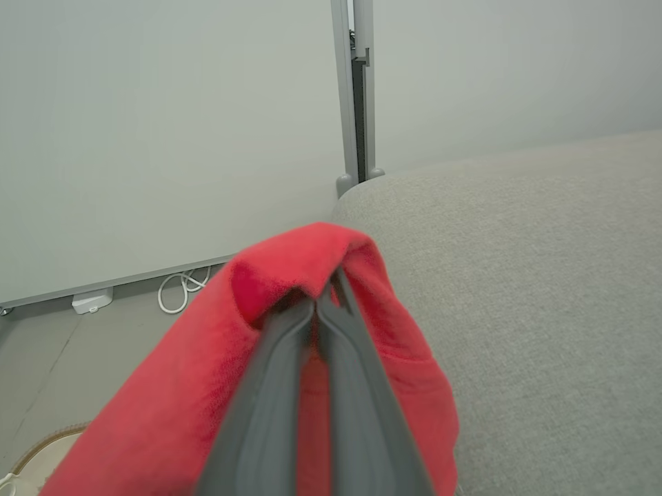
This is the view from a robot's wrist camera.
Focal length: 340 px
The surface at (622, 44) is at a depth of 28.9 inches.
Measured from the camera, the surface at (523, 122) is 31.9 inches away.
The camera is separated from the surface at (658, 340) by 9.2 inches.
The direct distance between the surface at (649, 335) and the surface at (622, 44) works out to 32.8 inches.
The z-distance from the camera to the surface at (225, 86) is 25.2 inches.
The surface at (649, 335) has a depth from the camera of 9.4 inches.
